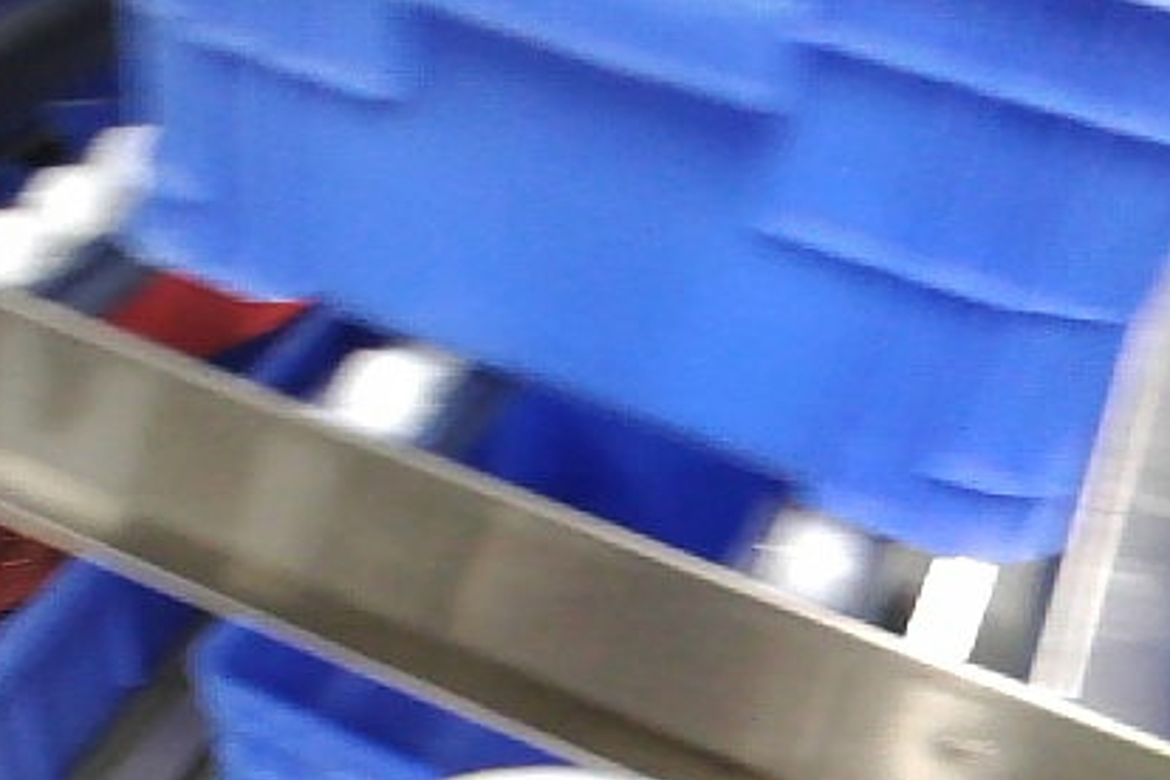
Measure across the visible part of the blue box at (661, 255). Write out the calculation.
Physical size: about 31.2 cm
Edges: (145, 255), (1165, 255)
Size in pixels = 1165 - 145 = 1020 px
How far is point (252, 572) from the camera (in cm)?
45.2
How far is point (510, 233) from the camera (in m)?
0.413
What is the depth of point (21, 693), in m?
0.848
